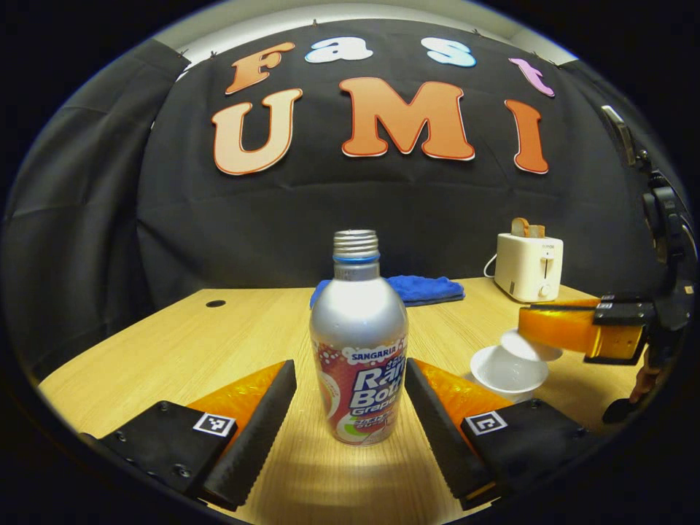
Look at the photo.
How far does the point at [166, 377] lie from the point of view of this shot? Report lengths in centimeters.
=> 19.8
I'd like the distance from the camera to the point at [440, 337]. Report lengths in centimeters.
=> 31.6
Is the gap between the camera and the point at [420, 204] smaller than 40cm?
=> No
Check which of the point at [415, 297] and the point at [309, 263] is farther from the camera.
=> point at [309, 263]
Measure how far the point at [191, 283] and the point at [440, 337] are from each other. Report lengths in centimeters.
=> 67.5
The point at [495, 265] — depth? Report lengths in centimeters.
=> 59.9
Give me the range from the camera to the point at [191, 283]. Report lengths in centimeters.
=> 58.6
